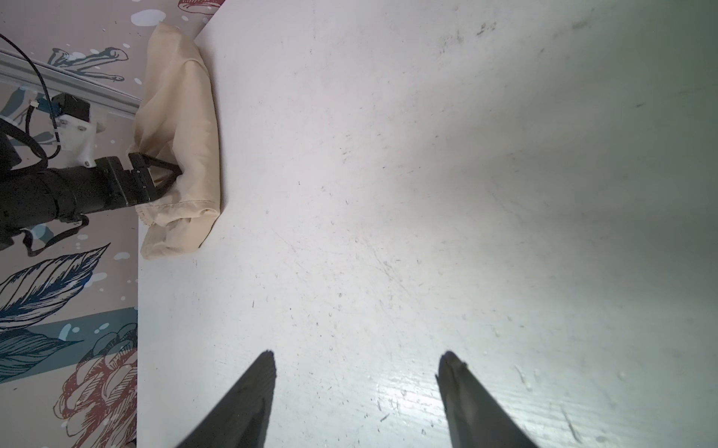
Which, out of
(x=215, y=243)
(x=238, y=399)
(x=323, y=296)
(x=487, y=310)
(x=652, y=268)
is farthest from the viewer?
(x=215, y=243)

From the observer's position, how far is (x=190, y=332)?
0.40 m

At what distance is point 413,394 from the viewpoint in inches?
7.38

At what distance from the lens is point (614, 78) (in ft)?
0.43

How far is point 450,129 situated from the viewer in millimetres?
180

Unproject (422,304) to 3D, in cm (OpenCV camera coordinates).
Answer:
(4.8, 5.8, 18.6)

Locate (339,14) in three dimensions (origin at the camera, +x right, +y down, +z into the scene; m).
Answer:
(-0.018, -0.188, 0.245)

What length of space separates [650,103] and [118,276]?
0.85m

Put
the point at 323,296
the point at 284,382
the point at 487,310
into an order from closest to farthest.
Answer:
the point at 487,310 → the point at 323,296 → the point at 284,382

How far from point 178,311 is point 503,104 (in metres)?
0.52

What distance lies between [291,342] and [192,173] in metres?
0.27

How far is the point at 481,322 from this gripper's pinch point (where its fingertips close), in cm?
10.7

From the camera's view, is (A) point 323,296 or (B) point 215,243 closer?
(A) point 323,296

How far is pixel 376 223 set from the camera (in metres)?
0.21

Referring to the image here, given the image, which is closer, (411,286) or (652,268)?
(652,268)

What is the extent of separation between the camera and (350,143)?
0.23m

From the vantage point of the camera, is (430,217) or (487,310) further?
(430,217)

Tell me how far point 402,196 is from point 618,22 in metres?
0.14

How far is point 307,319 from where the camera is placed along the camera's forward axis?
0.25 meters

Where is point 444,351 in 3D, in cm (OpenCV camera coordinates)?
(6.0, 8.6, 17.6)

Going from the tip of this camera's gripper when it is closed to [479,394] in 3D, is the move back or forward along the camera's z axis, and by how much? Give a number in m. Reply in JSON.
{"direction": "back", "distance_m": 0.023}

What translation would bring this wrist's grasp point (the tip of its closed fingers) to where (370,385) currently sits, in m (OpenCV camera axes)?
(0.012, 0.078, 0.114)

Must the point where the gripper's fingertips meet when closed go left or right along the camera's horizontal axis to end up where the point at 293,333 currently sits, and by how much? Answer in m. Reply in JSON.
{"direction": "left", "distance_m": 0.066}

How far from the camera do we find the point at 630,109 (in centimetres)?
12.8

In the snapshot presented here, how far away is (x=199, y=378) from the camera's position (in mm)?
374

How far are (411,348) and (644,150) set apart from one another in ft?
0.56

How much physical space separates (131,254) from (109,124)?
295mm
